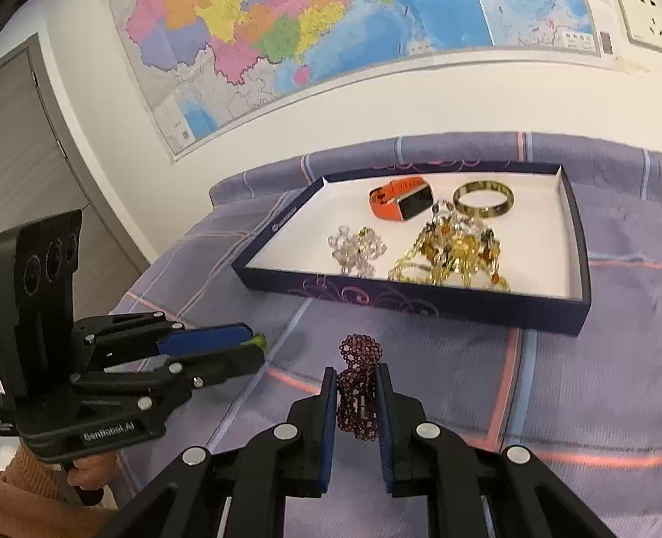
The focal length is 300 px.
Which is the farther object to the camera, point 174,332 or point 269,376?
point 269,376

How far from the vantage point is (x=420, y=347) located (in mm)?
171

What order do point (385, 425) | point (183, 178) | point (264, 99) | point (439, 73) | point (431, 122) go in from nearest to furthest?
point (385, 425), point (439, 73), point (431, 122), point (264, 99), point (183, 178)

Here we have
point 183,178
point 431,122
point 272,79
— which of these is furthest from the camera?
point 183,178

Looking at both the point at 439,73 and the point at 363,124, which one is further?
the point at 363,124

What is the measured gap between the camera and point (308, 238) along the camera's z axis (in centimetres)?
32.7

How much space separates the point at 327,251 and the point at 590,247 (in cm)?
23.9

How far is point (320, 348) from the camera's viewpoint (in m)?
0.202

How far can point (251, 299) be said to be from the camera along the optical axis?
28.1cm

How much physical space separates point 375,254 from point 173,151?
0.711 m

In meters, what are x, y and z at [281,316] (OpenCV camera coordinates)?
(-0.042, 0.040, 0.244)

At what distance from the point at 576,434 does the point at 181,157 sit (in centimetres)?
88.0

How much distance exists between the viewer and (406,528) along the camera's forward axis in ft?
0.303

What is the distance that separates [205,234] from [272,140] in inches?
8.12

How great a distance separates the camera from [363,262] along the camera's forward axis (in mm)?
249

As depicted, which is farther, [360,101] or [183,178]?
[183,178]

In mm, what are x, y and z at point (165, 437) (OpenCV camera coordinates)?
(-138, 130, 184)

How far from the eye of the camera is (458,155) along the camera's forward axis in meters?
0.328

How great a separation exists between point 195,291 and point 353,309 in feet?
0.727

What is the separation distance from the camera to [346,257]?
0.839 ft

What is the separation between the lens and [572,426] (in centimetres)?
9.3

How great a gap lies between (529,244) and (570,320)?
9.0 cm

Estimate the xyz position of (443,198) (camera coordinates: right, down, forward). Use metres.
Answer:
(0.113, -0.074, 0.283)
